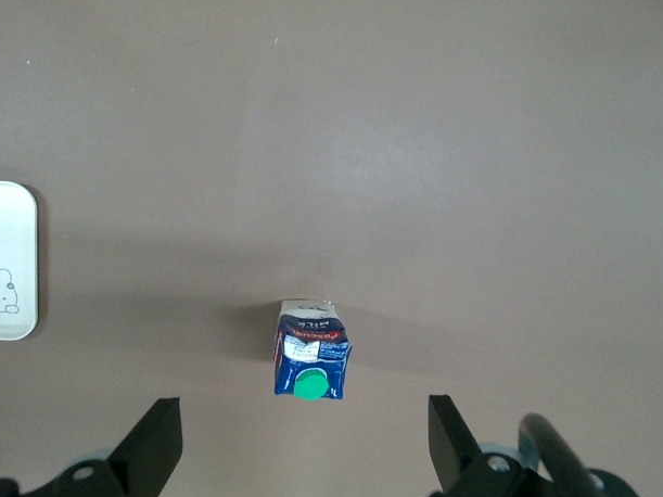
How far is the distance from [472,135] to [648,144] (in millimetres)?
267

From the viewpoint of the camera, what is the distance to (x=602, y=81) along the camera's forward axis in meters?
0.598

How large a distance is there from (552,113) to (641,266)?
274mm

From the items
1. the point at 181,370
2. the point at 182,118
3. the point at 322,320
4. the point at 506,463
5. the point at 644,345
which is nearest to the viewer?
the point at 506,463

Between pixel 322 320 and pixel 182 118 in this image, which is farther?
pixel 182 118

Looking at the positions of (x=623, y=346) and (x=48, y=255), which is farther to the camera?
(x=623, y=346)

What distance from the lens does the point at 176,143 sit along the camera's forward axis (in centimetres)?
57.4

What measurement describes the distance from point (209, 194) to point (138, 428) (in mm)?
491

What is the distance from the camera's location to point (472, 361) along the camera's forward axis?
0.638m

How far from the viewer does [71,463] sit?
2.037 feet

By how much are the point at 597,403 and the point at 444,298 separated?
309mm

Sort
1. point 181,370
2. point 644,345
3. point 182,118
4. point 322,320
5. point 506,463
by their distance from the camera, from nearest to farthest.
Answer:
point 506,463 < point 322,320 < point 182,118 < point 181,370 < point 644,345

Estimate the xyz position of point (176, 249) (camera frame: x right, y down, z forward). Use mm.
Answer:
(-219, 1, 591)

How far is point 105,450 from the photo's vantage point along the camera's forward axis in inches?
24.45

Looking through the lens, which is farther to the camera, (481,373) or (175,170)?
(481,373)

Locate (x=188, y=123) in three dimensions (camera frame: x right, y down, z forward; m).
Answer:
(-0.195, -0.171, 0.571)

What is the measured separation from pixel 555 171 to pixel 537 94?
0.371 ft

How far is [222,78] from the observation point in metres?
0.567

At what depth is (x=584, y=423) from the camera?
0.662 m

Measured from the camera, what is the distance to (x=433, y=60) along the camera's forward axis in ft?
1.905

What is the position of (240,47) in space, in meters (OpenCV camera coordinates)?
(-0.123, -0.271, 0.564)

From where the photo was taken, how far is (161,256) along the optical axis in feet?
1.938

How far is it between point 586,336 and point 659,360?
131mm
